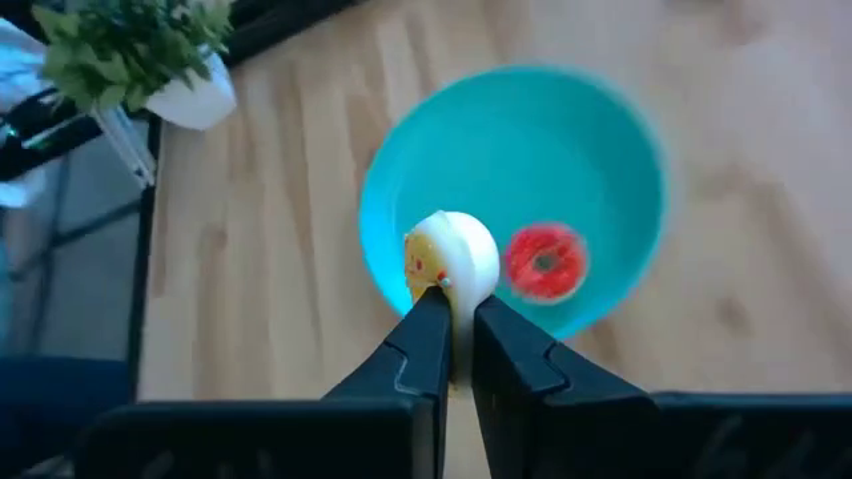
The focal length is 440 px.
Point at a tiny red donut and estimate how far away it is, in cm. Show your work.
Position in the image: (546, 253)
Opposite edges: (546, 224), (546, 302)
Size in the image = 302 - 224 = 78 px
Physical size ≈ 4.9 cm
Distance = focal length * physical size / size in the image = 440 * 4.9 / 78 = 27.6 cm
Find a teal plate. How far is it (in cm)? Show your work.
Position in the image: (522, 151)
Opposite edges: (366, 174), (662, 219)
Size in the image = sqrt((662 - 366)^2 + (219 - 174)^2) = 299 px
Physical size ≈ 19.9 cm
Distance = focal length * physical size / size in the image = 440 * 19.9 / 299 = 29.3 cm
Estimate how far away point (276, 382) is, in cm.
32.4
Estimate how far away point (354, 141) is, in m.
0.373
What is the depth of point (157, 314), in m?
0.392
